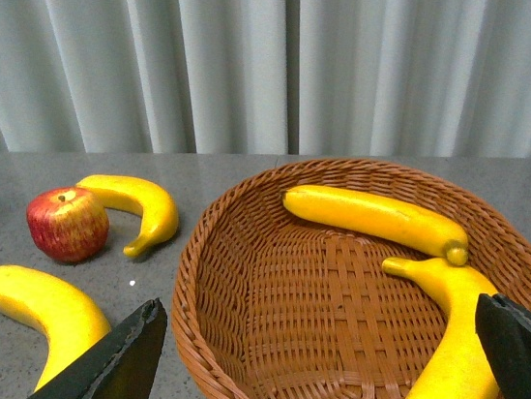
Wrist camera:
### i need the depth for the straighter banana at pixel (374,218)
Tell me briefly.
Maybe 37.0 centimetres.

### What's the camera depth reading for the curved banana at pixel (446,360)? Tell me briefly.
Depth: 22.5 centimetres.

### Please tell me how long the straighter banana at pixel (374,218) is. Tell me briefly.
My estimate is 17.6 centimetres.

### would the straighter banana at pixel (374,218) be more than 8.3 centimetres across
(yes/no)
no

